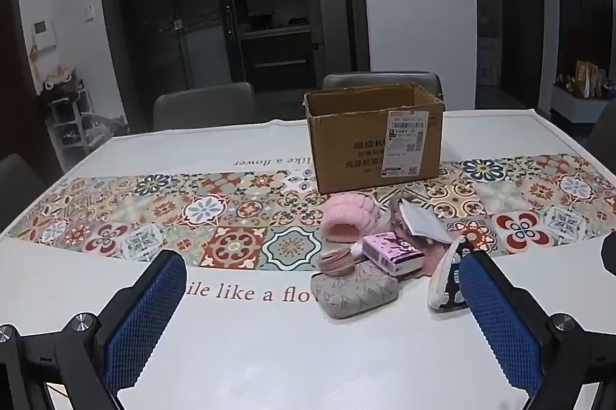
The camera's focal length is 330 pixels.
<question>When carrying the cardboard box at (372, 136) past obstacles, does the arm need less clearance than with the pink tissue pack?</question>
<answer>No.</answer>
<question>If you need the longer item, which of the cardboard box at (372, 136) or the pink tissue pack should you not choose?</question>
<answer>The pink tissue pack.</answer>
